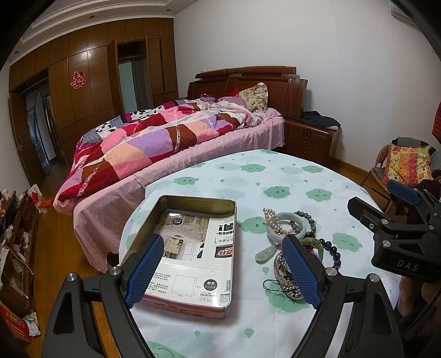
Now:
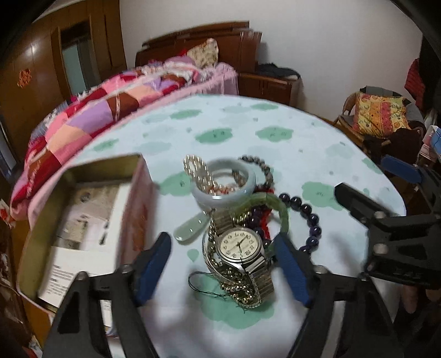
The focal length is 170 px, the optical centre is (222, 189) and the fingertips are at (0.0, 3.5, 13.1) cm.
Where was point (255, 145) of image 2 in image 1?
[305, 203]
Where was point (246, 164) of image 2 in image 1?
[300, 218]
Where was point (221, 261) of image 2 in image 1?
[286, 273]
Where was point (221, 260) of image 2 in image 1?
[285, 273]
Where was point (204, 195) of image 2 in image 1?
[275, 235]
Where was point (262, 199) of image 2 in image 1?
[310, 241]
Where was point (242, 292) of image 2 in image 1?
[296, 290]
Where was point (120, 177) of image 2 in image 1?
[209, 212]
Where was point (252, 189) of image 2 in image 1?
[304, 235]
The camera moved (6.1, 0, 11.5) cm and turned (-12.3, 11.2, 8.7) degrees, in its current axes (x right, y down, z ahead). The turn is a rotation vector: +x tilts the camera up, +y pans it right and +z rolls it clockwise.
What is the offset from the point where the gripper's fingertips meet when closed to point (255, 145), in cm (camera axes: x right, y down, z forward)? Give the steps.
Same point in image 1: (305, 203)
Lens distortion: too large to triangulate
Estimated depth: about 26.5 cm
Right of the camera: about 5.4 cm
Down from the camera: about -7.1 cm
From the fingertips = (right, down, depth) - fingertips = (5.4, -7.1, 26.5) - (0.0, 3.5, 13.1) = (5.4, -10.6, 13.4) cm
Between the fingers? no
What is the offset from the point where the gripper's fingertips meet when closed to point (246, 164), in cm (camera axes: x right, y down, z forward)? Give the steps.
Same point in image 1: (300, 218)
Lens distortion: too large to triangulate
Estimated depth: about 19.9 cm
Right of the camera = (x - centre x) * depth / focal length = (246 - 222) * 19.9 / 170 = 2.8 cm
Down from the camera = (y - centre y) * depth / focal length = (164 - 189) * 19.9 / 170 = -2.9 cm
From the fingertips = (right, down, depth) - fingertips = (2.8, -2.9, 19.9) - (0.0, 3.5, 13.1) = (2.8, -6.4, 6.8) cm
Between the fingers? no
